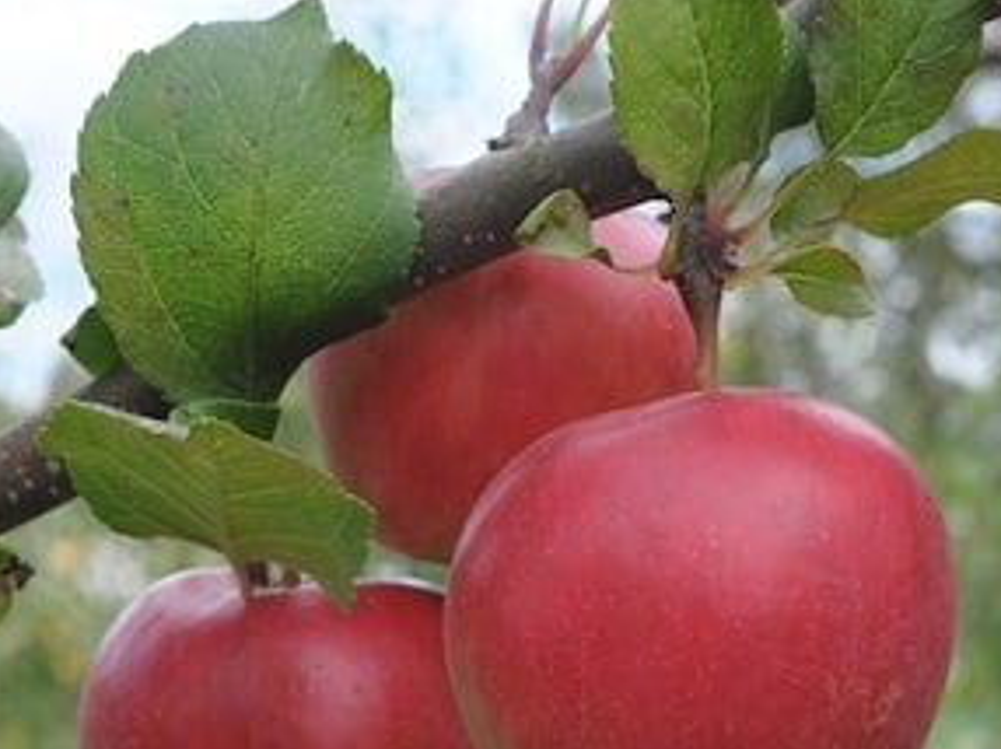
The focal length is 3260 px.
Input: What's the distance to the green leaf at (x=243, y=204) from the camera position? Roughly is fine.
Output: 47 centimetres.
Input: How far off is the ripe red apple at (x=705, y=631) from whoever took this picture? Roughly is fine.
Output: 44 centimetres.
Input: If I'm looking through this camera, how far away is the apple stem at (x=701, y=285)? Roughly is fine.
Output: 48 centimetres.
Input: For this image, determine the depth of the surface at (x=873, y=15). Roughly is fine.
Output: 45 centimetres.
Input: What depth would a depth sensor at the camera report for the surface at (x=309, y=743)? Roughly is fine.
Output: 49 centimetres.
Input: Where along the depth axis is the surface at (x=631, y=467), counting from the camera? Roughly is fine.
Output: 45 centimetres.
Input: What is the distance between the camera and the surface at (x=698, y=50)? Roughly is fine.
Output: 44 centimetres.
